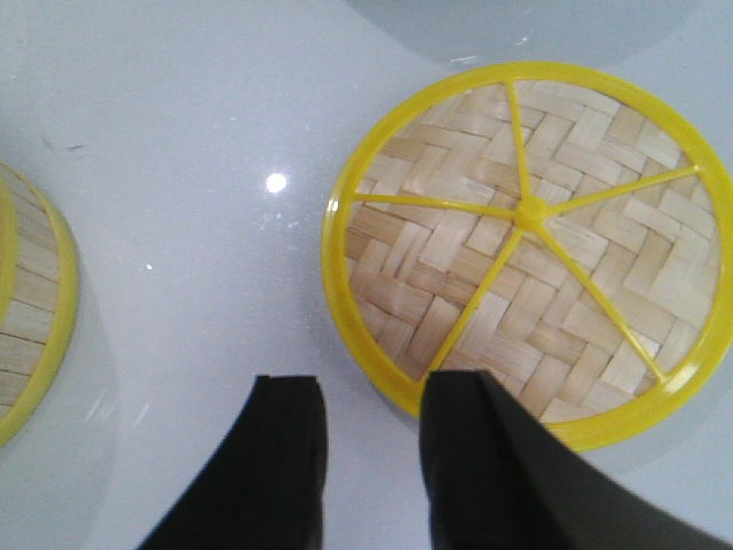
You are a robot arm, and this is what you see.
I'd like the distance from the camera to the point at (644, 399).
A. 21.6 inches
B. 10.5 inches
B
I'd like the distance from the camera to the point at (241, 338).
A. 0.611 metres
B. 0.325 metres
B
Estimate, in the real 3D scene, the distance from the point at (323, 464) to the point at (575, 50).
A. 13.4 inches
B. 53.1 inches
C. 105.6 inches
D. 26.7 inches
A
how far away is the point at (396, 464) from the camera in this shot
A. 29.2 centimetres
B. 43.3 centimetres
A
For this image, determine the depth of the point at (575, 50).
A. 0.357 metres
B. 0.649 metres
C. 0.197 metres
A
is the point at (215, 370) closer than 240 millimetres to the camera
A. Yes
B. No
B
